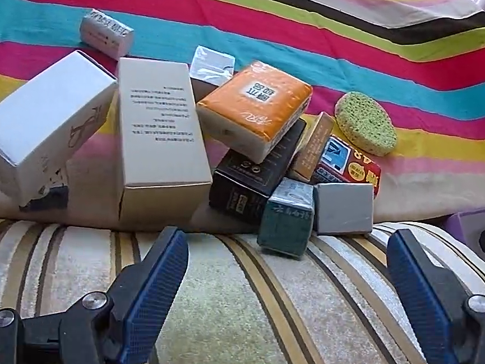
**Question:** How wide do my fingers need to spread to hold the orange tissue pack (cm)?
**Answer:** 5.1

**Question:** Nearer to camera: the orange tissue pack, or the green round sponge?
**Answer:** orange tissue pack

